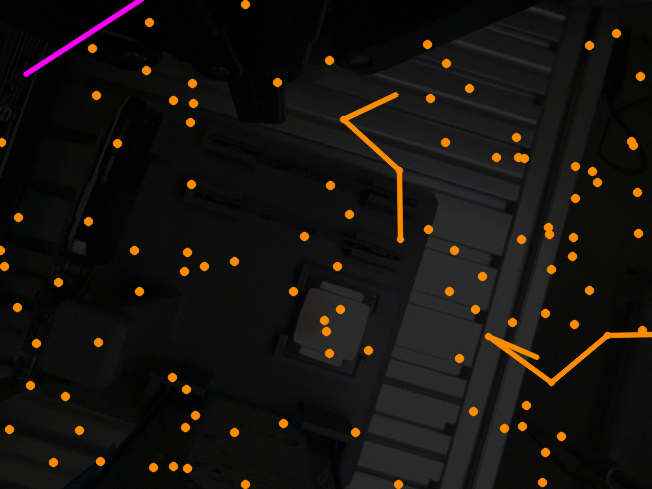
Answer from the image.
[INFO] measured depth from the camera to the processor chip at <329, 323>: 31 cm
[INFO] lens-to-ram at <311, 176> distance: 33 cm
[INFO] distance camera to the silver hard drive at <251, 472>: 23 cm
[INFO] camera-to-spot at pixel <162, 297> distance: 28 cm
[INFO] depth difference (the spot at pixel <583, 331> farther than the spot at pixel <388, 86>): 92 cm
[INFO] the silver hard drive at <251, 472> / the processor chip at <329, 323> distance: 11 cm
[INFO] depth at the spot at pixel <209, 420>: 27 cm
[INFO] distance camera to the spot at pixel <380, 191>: 31 cm
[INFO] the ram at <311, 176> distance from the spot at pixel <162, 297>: 12 cm
